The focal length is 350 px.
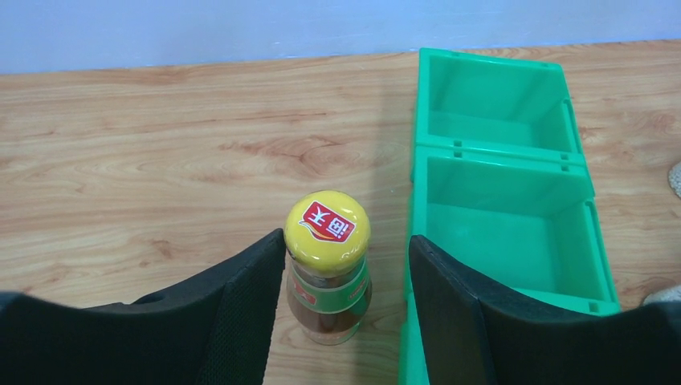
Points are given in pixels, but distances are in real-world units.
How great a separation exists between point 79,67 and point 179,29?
141mm

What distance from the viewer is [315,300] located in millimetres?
163

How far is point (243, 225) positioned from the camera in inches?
13.03

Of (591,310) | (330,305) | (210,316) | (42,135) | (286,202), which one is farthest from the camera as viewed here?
(42,135)

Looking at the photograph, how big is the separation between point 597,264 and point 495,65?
20.3 centimetres

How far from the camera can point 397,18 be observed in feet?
1.345

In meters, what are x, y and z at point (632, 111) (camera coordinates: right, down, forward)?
(0.351, -0.103, 0.421)

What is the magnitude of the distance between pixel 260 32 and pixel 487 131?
11.28 inches

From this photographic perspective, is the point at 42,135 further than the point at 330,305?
Yes

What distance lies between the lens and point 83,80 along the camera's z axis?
1.334 ft

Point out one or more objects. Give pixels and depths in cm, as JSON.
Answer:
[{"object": "counter", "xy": [120, 160], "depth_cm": 35.8}, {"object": "brown sauce bottle", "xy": [329, 231], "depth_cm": 12.8}, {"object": "green bin", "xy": [499, 157], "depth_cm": 28.3}]

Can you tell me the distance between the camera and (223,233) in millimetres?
327

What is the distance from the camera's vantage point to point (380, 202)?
348 mm

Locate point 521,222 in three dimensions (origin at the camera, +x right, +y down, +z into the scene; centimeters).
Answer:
(17.3, 2.6, 34.2)

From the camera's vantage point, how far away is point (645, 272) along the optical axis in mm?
325

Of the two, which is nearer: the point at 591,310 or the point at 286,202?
the point at 591,310

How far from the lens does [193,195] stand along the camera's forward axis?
34.3 cm

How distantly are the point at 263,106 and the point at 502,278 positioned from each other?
0.310 meters
